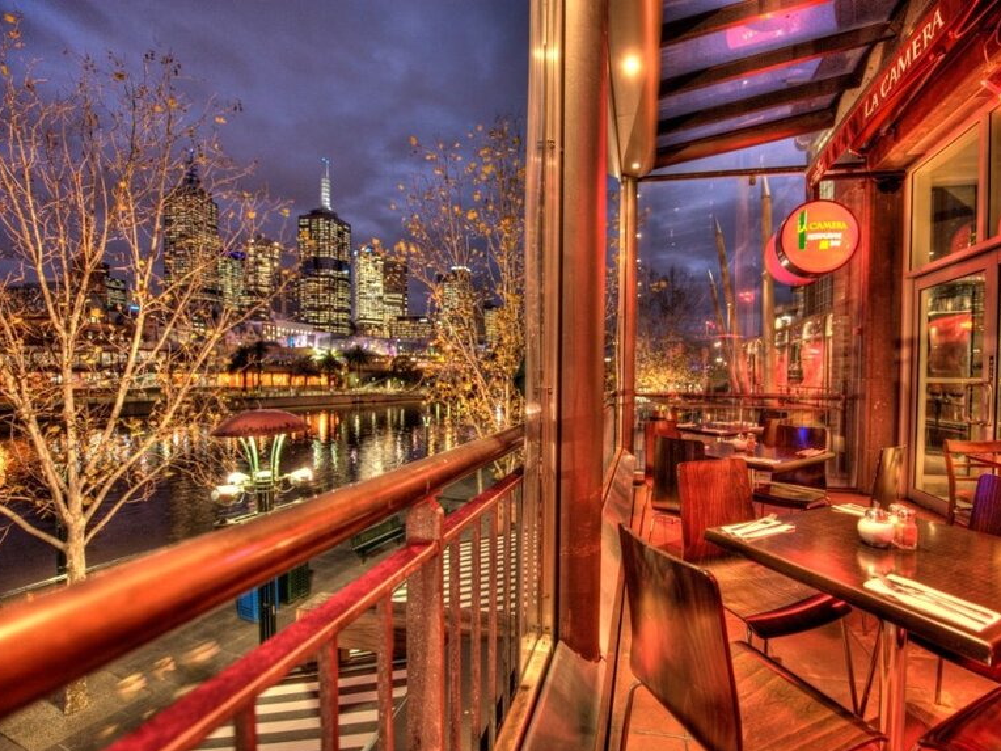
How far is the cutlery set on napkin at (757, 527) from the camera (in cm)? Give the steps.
Endpoints: (720, 530), (795, 526)
True size ≈ 30.1 cm
Apparent size = √((795 − 720)² + (530 − 526)²) = 75 px
Focal length ≈ 520 px
Distance = focal length × true size ÷ apparent size = 520 × 30.1 ÷ 75 = 208.7 cm
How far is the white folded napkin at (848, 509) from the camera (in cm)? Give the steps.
Endpoints: (832, 504), (864, 513)
True size ≈ 15.3 cm
Apparent size = √((864 − 832)² + (513 − 504)²) = 33 px
Distance = focal length × true size ÷ apparent size = 520 × 15.3 ÷ 33 = 241.1 cm
